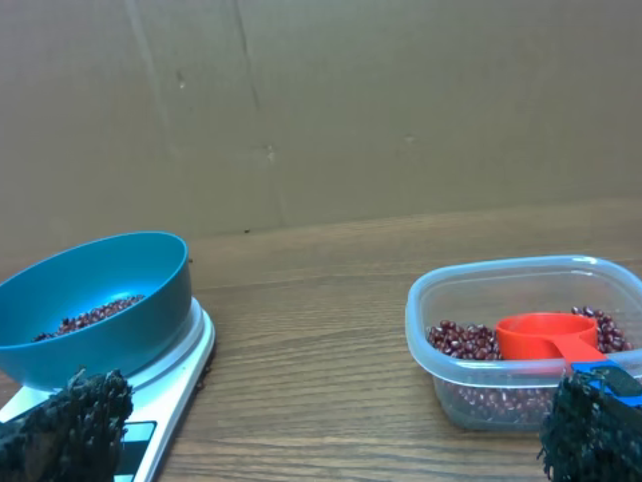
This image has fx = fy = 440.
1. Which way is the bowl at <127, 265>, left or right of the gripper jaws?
Left.
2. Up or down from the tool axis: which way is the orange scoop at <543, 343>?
Down.
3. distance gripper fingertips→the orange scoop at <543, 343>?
About 21.3 centimeters.
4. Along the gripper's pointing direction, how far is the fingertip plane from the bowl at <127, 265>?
About 30.7 centimeters.
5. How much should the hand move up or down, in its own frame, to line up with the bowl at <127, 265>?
13.2 centimeters down.
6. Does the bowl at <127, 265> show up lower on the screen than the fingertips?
No.
